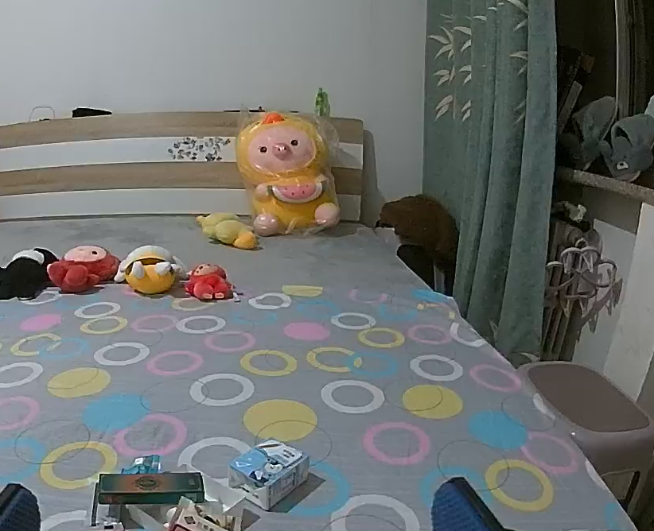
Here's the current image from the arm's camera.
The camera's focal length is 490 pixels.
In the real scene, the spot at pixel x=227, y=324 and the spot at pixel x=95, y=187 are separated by 1.43 m, point to point.
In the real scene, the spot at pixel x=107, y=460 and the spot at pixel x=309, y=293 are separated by 0.79 m, point to point.
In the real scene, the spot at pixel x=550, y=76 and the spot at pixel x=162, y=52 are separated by 1.67 m, point to point.
